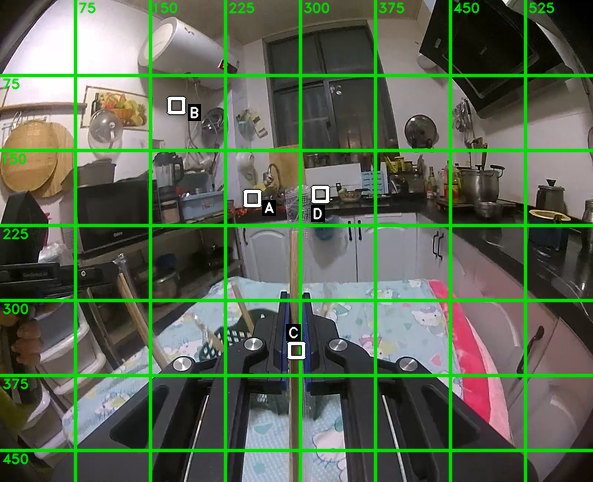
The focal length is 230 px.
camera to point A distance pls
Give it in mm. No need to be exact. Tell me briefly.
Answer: Roughly 2064 mm from the viewpoint.
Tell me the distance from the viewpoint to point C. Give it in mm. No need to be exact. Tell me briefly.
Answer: Its depth is about 108 mm.
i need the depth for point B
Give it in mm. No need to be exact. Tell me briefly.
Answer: 1395 mm or so.
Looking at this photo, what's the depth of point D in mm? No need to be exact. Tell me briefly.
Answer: 1988 mm, roughly.
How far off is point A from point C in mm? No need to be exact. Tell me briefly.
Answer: Roughly 2052 mm in a straight line.
